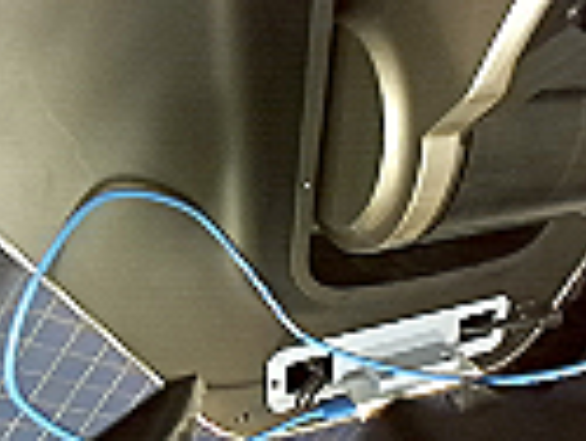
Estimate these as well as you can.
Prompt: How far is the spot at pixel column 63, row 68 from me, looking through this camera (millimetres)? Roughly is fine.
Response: About 187 mm from the camera.

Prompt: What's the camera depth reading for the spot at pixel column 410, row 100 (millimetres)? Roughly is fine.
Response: Roughly 168 mm.

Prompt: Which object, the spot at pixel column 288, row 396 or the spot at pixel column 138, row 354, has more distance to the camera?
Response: I'd go with the spot at pixel column 288, row 396.

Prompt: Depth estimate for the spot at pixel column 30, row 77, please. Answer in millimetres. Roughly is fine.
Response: Depth: 182 mm.

